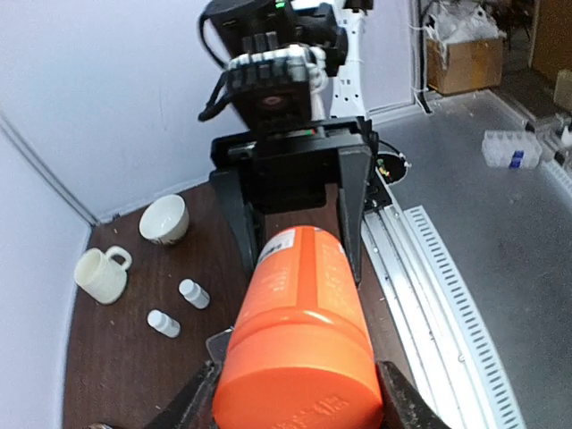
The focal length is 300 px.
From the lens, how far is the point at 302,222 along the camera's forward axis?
575mm

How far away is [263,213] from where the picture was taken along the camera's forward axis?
8.86 inches

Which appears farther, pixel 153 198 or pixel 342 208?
pixel 153 198

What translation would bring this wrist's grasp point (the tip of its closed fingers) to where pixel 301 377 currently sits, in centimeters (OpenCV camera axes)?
(0.1, -1.5, -2.5)

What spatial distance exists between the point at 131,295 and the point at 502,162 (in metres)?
0.840

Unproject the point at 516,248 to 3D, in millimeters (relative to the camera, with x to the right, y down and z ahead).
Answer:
(382, 43, 421)

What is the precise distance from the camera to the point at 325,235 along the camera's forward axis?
159mm

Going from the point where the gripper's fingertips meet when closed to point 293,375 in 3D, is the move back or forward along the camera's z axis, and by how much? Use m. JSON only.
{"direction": "back", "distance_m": 0.025}

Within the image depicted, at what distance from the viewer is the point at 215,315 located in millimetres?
500

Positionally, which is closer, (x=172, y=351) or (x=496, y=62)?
(x=172, y=351)

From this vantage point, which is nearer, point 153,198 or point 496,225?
point 496,225

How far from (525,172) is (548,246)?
0.186 m

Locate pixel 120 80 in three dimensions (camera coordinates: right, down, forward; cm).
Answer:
(-39.3, -32.3, 55.0)

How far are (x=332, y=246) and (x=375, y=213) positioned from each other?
16.41 inches

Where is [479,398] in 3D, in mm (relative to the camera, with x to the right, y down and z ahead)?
(254, 239, 311)

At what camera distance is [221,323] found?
48.8cm

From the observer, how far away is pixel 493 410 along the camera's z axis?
0.961ft

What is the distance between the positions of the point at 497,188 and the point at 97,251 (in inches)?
33.21

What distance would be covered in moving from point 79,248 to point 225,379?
0.892 meters

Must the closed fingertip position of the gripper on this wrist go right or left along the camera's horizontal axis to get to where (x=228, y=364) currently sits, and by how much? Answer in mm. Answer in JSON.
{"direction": "left", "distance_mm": 20}

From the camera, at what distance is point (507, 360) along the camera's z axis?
327mm

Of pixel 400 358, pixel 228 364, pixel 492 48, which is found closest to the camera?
pixel 228 364

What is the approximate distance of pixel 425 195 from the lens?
0.538 metres

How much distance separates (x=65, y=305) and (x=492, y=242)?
3.145 feet

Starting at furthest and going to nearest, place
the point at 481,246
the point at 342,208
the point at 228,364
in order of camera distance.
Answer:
the point at 481,246 > the point at 342,208 > the point at 228,364

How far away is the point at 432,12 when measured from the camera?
20.90 inches

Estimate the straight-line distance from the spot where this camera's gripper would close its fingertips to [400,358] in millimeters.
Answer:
355
